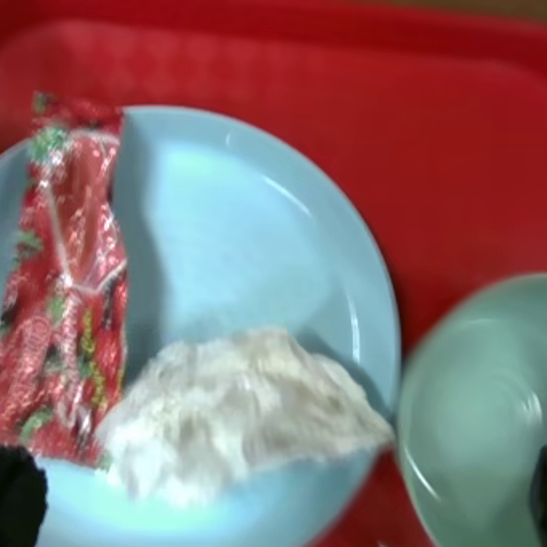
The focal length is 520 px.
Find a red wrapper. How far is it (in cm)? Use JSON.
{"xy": [60, 345], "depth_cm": 19.8}
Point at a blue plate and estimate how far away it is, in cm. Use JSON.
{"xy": [252, 251], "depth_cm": 22.2}
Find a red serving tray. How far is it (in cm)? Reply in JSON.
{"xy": [449, 109], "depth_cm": 24.5}
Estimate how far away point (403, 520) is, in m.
0.224
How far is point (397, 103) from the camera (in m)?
0.241
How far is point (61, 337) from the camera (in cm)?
19.8
